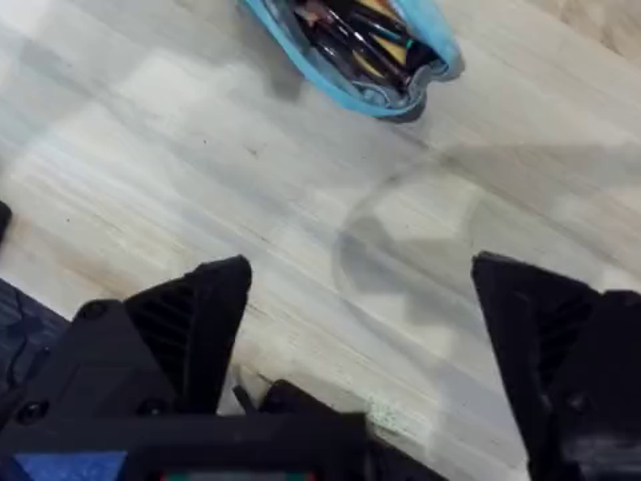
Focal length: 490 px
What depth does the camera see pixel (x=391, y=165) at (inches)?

15.9

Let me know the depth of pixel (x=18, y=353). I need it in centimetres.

161.9

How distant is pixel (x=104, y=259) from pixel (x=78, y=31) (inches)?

8.0

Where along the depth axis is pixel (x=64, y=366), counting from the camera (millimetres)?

132

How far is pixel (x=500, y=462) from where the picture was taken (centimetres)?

43.2

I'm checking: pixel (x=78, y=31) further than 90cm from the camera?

no

